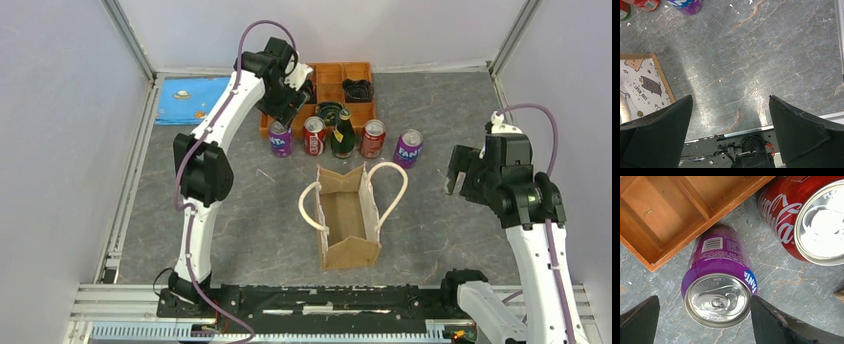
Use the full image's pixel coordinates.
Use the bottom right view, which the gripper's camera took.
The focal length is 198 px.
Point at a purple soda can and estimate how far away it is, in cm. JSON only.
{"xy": [719, 277], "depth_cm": 14.5}
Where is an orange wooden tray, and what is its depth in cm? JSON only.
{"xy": [668, 201], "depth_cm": 22.7}
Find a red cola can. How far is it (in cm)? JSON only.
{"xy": [782, 222], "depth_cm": 13.4}
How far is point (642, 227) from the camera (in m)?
0.241
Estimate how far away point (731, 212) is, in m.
0.231
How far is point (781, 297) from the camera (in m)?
0.283
